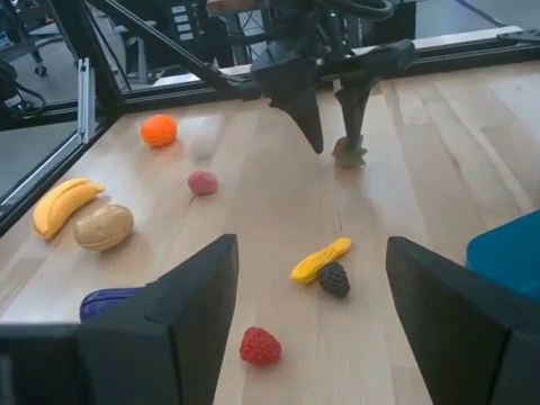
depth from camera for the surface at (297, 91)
34.7 cm.

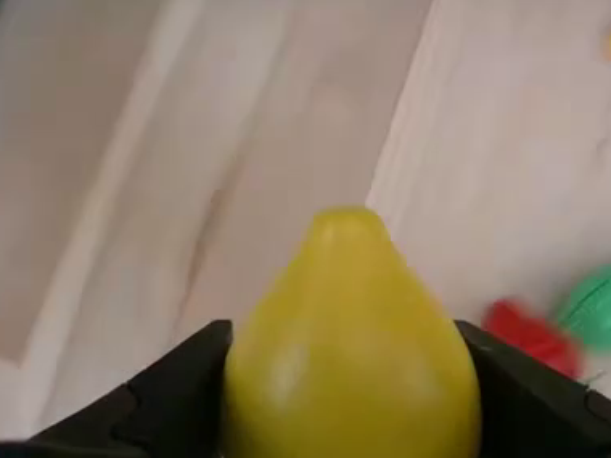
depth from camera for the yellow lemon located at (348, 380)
7.0 cm.

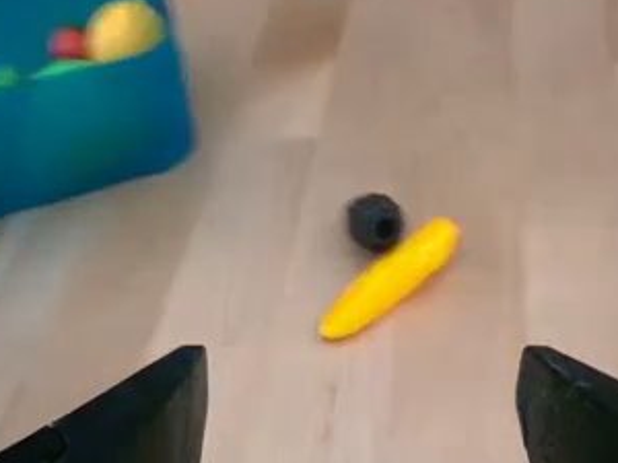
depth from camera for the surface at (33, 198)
31.1 cm.

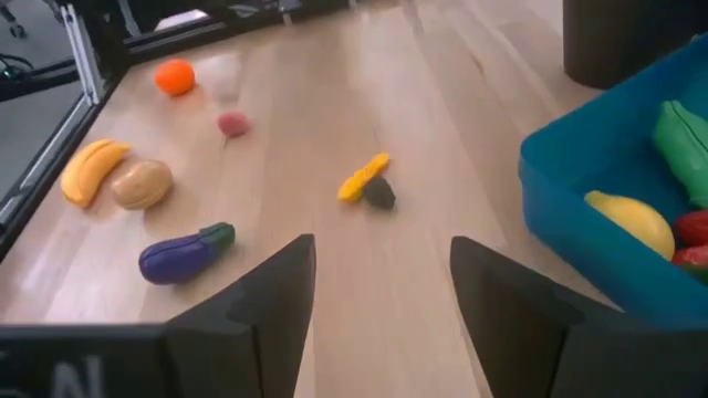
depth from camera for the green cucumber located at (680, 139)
23.1 cm.

